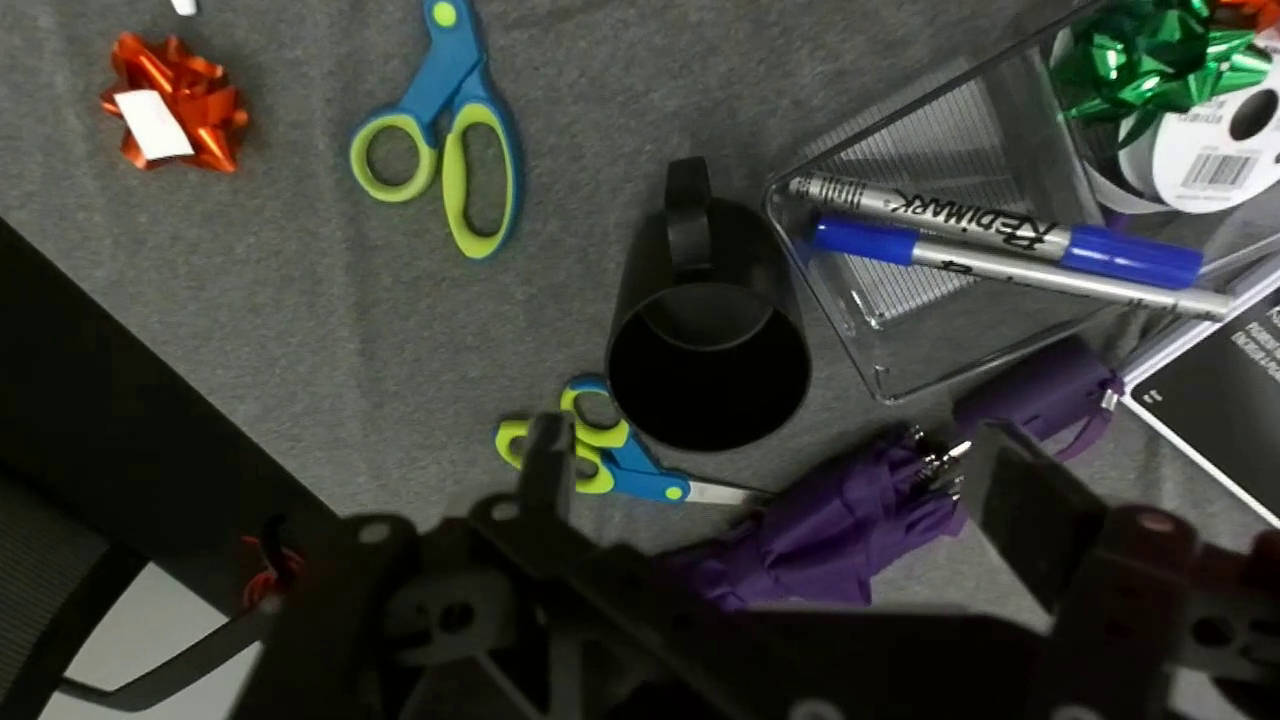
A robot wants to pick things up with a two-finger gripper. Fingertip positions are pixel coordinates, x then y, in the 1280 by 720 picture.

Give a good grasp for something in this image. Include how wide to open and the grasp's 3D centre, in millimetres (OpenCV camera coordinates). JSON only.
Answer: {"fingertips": [[602, 317], [818, 319]], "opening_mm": 90, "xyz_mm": [29, -19, 307]}

